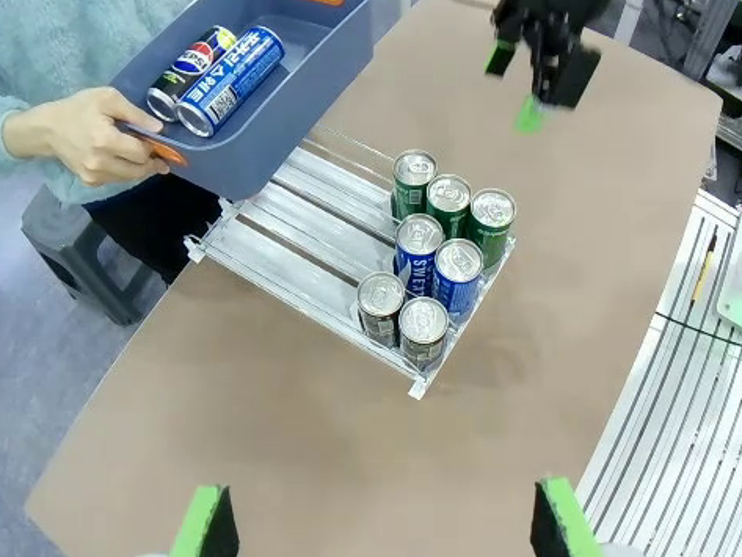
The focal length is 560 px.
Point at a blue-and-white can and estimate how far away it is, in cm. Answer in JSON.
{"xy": [251, 60], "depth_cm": 56.8}
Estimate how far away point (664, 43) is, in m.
2.118
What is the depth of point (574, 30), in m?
0.398
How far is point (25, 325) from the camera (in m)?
1.716
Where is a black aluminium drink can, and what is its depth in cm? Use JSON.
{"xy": [380, 289], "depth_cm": 60.1}
